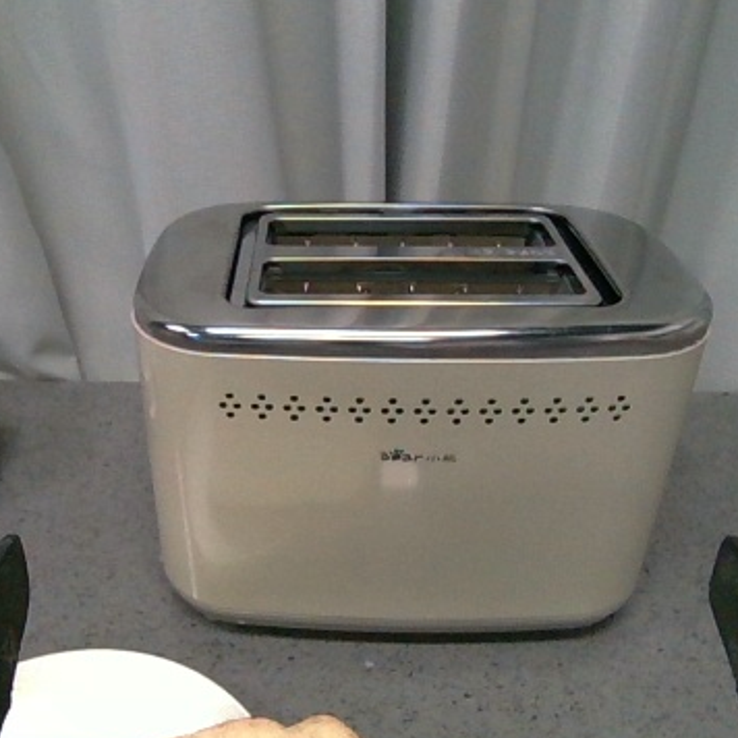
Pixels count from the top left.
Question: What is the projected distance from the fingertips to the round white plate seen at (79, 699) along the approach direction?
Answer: Looks like 17.7 centimetres.

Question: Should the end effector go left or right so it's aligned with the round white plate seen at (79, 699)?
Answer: My answer: left.

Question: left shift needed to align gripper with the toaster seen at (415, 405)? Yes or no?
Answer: no

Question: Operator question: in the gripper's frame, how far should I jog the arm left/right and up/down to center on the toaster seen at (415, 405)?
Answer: Go 4.4 centimetres right and 10.7 centimetres down.

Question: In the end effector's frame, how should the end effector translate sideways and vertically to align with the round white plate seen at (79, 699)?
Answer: Shift 10.3 centimetres left and 25.1 centimetres down.

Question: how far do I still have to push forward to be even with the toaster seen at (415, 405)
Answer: 20.4 centimetres in the pointing direction.

